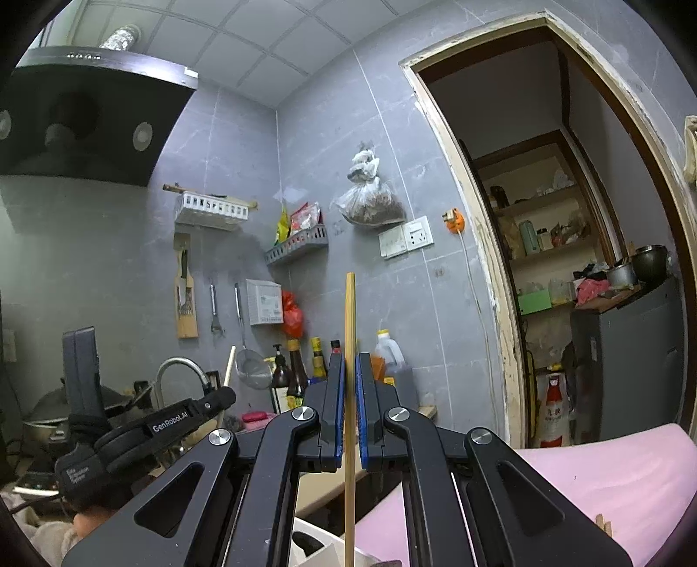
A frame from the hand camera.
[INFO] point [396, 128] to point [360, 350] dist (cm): 77.2
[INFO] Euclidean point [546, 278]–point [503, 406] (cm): 141.2
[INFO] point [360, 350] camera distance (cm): 86.8
